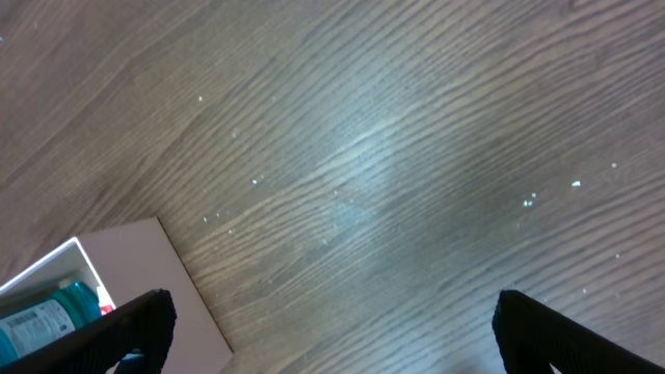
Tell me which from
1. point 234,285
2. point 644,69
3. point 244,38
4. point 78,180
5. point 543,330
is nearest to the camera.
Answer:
point 543,330

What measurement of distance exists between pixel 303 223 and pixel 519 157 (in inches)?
8.49

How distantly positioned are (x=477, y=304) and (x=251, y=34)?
35.4 centimetres

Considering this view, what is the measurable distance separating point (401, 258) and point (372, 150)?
0.365ft

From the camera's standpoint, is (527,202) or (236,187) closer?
(527,202)

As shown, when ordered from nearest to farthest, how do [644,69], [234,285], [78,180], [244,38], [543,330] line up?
[543,330] < [644,69] < [244,38] < [234,285] < [78,180]

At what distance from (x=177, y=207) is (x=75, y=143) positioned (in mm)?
161

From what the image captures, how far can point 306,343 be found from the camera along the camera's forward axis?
367 mm

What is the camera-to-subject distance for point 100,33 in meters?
0.39

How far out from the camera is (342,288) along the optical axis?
0.35 metres

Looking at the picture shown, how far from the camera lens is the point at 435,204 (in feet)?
1.06

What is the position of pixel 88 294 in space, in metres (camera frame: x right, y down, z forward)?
(-0.301, 0.136, 0.417)

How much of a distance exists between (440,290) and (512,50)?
232 millimetres

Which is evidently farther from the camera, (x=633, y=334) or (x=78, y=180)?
(x=78, y=180)

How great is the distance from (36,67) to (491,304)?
591 millimetres

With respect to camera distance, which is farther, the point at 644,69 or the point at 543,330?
the point at 644,69

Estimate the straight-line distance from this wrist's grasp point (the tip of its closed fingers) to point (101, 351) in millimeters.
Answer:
53

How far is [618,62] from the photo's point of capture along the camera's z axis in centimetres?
28.0

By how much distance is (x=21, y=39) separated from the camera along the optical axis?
419mm

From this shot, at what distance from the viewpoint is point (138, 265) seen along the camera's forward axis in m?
0.34

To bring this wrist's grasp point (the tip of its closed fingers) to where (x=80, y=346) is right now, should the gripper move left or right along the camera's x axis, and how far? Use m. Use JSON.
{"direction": "left", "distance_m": 0.047}

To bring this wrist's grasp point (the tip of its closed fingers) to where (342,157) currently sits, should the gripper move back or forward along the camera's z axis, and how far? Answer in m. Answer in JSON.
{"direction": "forward", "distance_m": 0.246}

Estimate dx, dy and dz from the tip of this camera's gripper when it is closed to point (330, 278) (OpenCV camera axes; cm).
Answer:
(0.2, 6.3, 25.9)

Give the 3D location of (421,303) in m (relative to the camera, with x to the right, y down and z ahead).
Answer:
(0.091, 0.118, 0.335)

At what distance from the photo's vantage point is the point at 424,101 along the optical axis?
318mm

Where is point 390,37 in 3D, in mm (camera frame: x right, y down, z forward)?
(58, -141, 320)

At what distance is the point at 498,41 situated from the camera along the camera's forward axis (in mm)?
299
